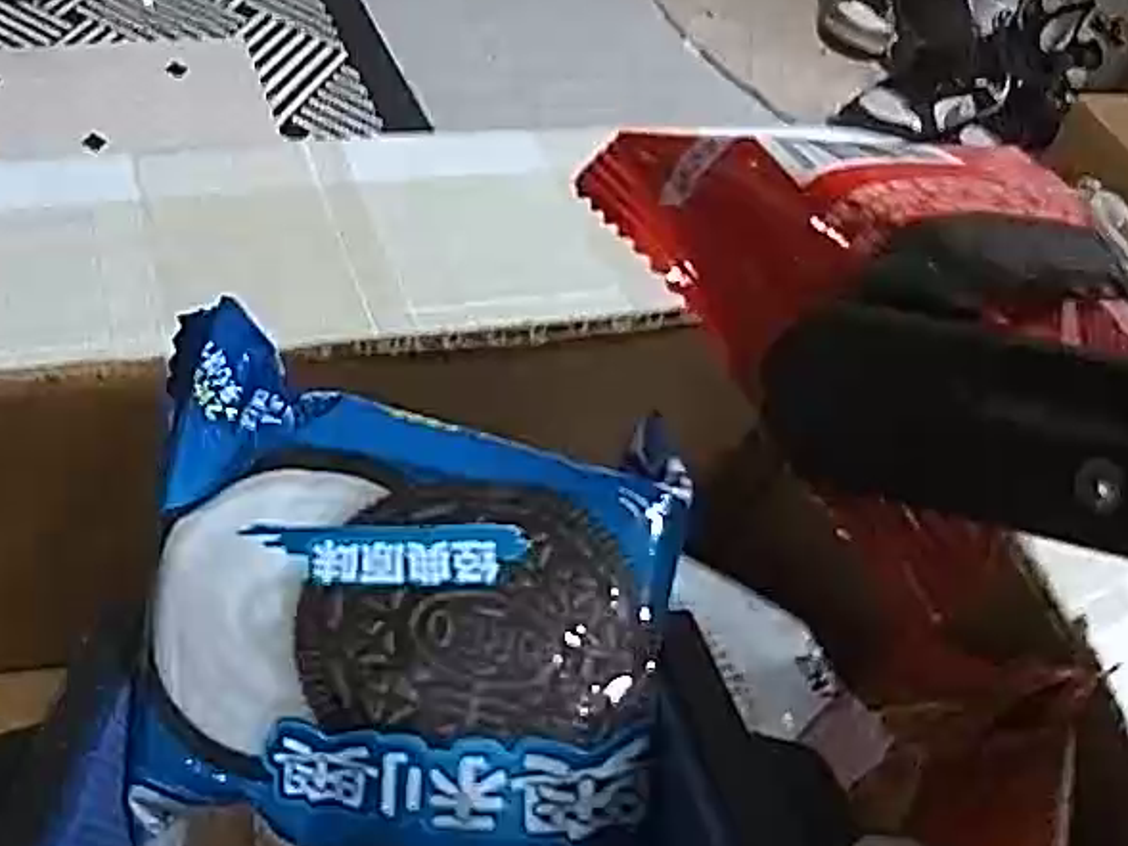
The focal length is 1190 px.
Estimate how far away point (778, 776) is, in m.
0.09
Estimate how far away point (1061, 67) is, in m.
1.59
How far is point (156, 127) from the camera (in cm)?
119.9
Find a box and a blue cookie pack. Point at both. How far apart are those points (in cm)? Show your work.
Box: pixel (1121, 136), depth ~ 131.9 cm
Blue cookie pack: pixel (408, 621), depth ~ 10.2 cm
Offset across the image ~ 98.0 cm
Depth offset = 131.9 - 10.2 = 121.7 cm
Total distance = sqrt(offset across the image**2 + depth offset**2) = sqrt(98.0**2 + 121.7**2) = 156.3 cm
